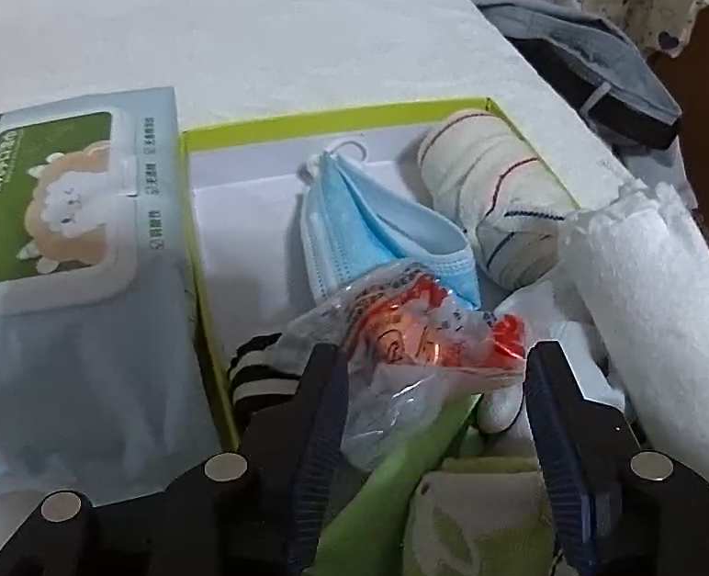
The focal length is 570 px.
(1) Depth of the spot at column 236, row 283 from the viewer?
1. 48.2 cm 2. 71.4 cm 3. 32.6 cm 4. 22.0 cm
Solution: 4
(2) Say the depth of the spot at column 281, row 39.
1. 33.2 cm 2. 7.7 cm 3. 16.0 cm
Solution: 1
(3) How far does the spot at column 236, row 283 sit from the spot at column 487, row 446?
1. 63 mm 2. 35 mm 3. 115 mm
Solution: 3
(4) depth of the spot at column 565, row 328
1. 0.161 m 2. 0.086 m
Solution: 1
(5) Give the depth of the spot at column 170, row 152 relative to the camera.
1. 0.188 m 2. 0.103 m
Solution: 1
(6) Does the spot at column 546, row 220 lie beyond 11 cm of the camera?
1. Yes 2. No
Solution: 1
